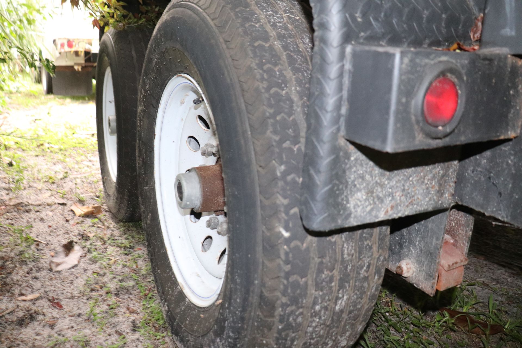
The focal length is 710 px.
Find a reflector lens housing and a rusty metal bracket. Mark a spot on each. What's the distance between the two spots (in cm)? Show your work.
Reflector lens housing: at (440, 102), depth ≈ 85.7 cm
Rusty metal bracket: at (431, 249), depth ≈ 104.6 cm
Gap in the image plane ≈ 20.0 cm
Depth gap = 104.6 - 85.7 = 18.9 cm
Distance = √(gap in the image plane² + depth gap²) = √(20.0² + 18.9²) = 27.5 cm
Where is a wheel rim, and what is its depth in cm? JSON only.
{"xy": [176, 221], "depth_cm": 130.8}
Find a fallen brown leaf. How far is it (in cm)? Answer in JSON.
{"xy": [472, 323], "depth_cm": 134.3}
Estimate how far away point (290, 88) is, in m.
0.963
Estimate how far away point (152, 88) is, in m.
1.256
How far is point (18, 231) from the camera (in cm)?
167.3
